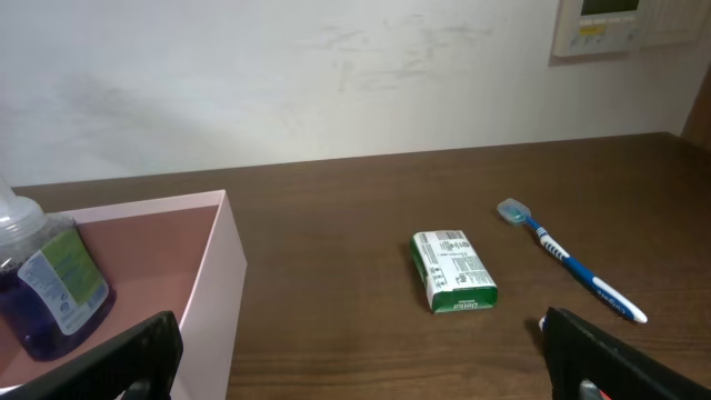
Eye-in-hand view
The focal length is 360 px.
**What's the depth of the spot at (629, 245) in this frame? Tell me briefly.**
I'd estimate 37.3 cm.

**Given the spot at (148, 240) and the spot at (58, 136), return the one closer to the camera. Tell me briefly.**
The spot at (148, 240) is closer to the camera.

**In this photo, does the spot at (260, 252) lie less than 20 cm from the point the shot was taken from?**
No

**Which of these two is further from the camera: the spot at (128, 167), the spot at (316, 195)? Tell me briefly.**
The spot at (128, 167) is further away.

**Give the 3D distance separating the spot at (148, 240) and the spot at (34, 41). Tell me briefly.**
Around 41.3 cm, point to point.

